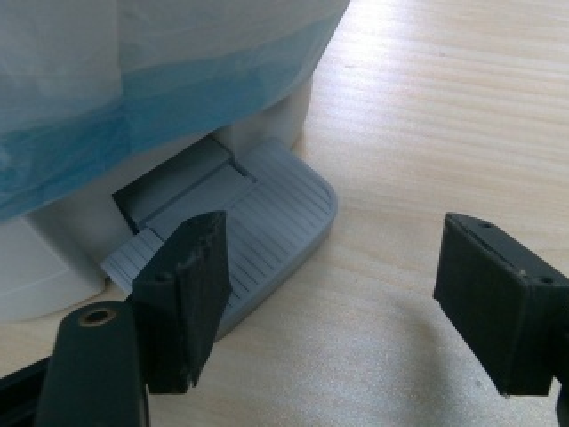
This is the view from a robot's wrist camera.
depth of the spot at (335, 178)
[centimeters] 15.1 centimeters.
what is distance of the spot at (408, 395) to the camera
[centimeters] 10.5 centimeters.
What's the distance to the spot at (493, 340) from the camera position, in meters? 0.073 meters.
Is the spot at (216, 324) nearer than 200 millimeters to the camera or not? Yes.
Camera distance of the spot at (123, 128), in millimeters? 72 millimeters.
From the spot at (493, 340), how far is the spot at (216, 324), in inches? 2.3 inches.
